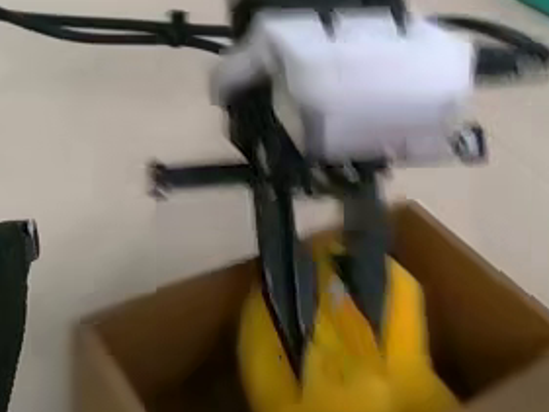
- how far the spot at (251, 370) from the spot at (276, 237)
A: 0.02 m
B: 0.04 m
C: 0.14 m
D: 0.08 m
- B
- From where this photo was taken, how far away is the spot at (260, 307)?
A: 0.25 m
B: 0.40 m
- A
- Checking: how far is the spot at (335, 256) from my camera right now?
A: 0.13 m
B: 0.18 m
C: 0.26 m
D: 0.09 m
- C
- Depth estimate for the spot at (325, 336), please.
A: 0.14 m
B: 0.42 m
C: 0.25 m
- C
- I need to know: is the spot at (251, 370) over 0.3 m from the camera?
A: Yes
B: No
- B
